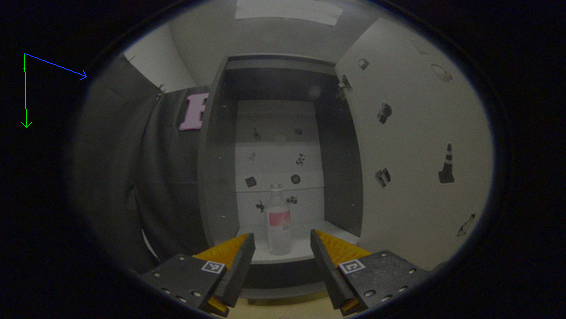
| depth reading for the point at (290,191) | 54.4 centimetres |
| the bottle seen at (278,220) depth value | 29.1 centimetres |
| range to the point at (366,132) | 28.1 centimetres |
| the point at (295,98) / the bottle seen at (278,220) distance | 58.4 centimetres |
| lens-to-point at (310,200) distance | 55.0 centimetres |
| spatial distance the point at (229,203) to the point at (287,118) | 46.6 centimetres |
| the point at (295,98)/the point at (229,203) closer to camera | the point at (229,203) |
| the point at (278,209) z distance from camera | 29.8 centimetres |
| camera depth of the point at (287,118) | 61.6 centimetres |
